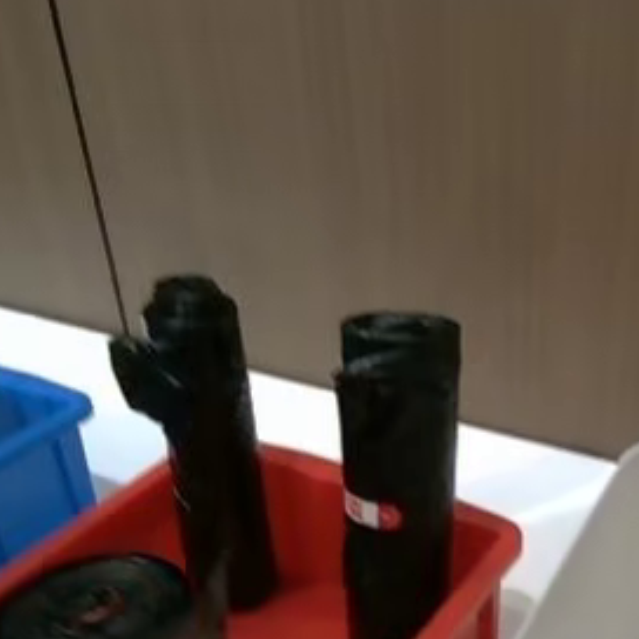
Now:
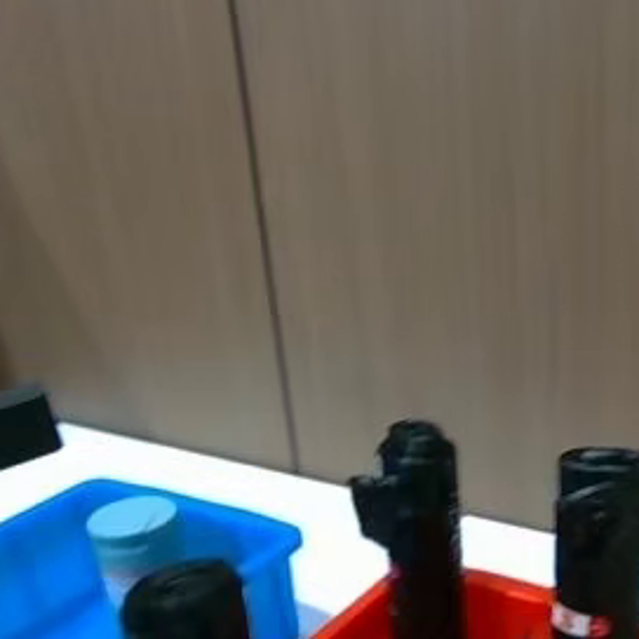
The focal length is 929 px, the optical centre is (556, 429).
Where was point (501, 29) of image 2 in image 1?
out of view
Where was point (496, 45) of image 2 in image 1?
out of view
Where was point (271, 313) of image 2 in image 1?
[80, 151]
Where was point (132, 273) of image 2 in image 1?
out of view
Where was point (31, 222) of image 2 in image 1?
out of view
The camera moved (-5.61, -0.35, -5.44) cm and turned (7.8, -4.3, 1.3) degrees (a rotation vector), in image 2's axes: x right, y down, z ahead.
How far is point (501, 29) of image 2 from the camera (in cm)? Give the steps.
In image 1: out of view, so can't triangulate
Depth by eye ≈ 55.9 cm
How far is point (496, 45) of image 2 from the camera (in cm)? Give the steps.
In image 1: out of view, so can't triangulate
Depth by eye ≈ 56.4 cm
